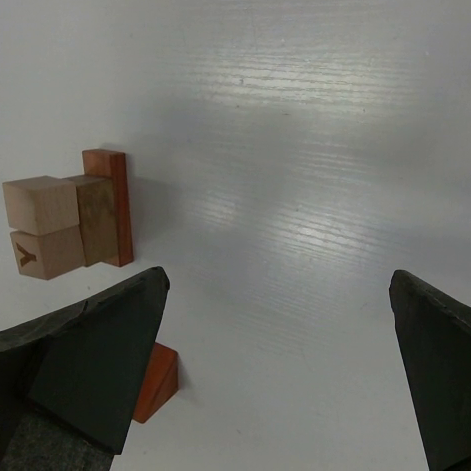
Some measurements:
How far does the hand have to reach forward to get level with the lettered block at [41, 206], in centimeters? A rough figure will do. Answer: 8
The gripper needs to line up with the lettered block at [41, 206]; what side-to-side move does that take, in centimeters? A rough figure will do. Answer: 15 left
